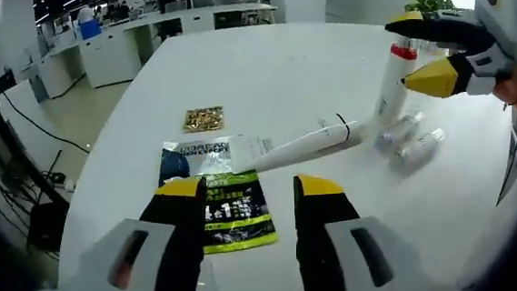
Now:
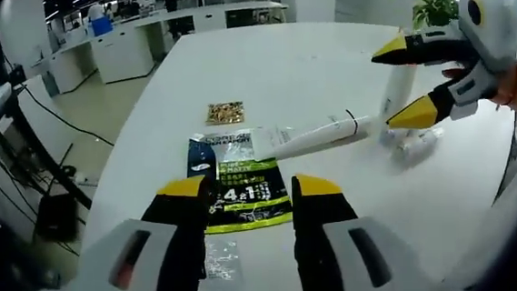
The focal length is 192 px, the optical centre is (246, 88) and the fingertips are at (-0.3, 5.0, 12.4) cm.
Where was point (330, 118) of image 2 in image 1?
[319, 123]
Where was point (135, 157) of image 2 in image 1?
[109, 167]
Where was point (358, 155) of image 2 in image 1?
[352, 162]
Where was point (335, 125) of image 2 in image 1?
[324, 132]
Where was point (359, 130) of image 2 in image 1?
[351, 136]
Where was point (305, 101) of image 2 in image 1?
[292, 105]
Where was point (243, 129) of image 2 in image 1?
[222, 137]
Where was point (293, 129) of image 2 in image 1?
[275, 138]
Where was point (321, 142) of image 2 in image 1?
[308, 150]
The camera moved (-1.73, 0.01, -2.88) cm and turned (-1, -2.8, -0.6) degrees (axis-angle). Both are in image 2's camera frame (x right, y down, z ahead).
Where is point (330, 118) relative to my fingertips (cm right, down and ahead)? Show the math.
In image 1: (319, 123)
Lens distortion: small
With the camera's turn undone = (319, 123) rotated by (1, 2.8, 0.6) degrees = (329, 121)
Parallax in y = 121 - 118 = 3 px, too small to triangulate
Estimated depth ≈ 26.5 cm
Right of the camera ≈ 12.5 cm
Down from the camera ≈ 4.5 cm
From the fingertips = (right, down, depth) - fingertips = (12.5, 4.5, 26.5) - (-0.3, 5.0, 12.4) = (12.8, -0.5, 14.1) cm
Between the fingers? no
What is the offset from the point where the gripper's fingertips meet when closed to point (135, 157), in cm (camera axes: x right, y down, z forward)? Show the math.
In image 1: (109, 167)
Lens distortion: too large to triangulate
Estimated depth ≈ 24.7 cm
Right of the camera ≈ -17.1 cm
Down from the camera ≈ 10.7 cm
From the fingertips = (right, down, depth) - fingertips = (-17.1, 10.7, 24.7) - (-0.3, 5.0, 12.4) = (-16.8, 5.7, 12.3) cm
Between the fingers? no
